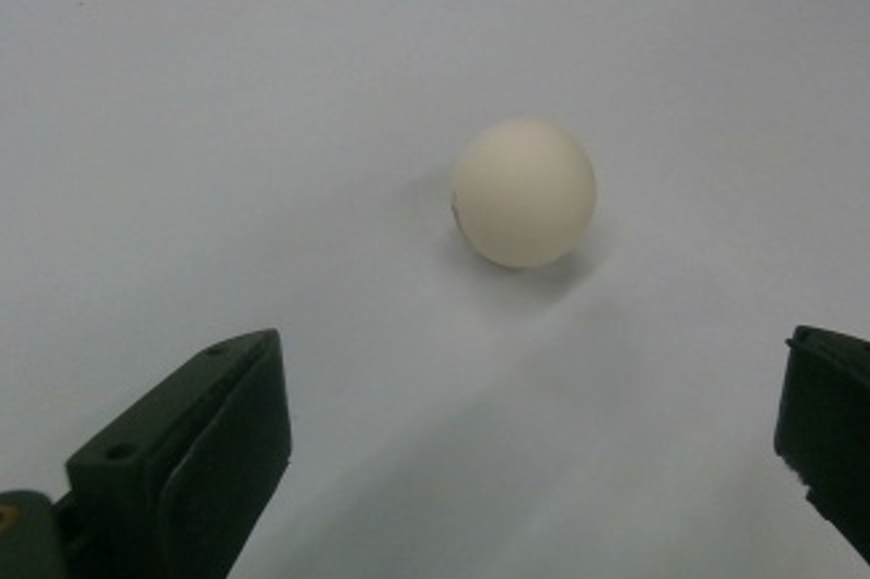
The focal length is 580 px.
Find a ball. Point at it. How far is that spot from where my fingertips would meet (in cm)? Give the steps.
Where the fingertips would meet: pixel (524, 358), depth ≈ 11.4 cm
Ball: pixel (527, 193), depth ≈ 14.6 cm
Forward = object depth - fingertip depth = 14.6 - 11.4 = 3.2 cm
Right of the fingertips ≈ 0.3 cm
Down from the fingertips ≈ -3.9 cm
Straight-line distance = sqrt(forward^2 + right^2 + down^2) = sqrt(3.2^2 + 0.3^2 + (-3.9)^2) = 5.1 cm
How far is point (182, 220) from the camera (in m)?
0.167
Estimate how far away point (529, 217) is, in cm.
14.8
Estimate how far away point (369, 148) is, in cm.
19.3
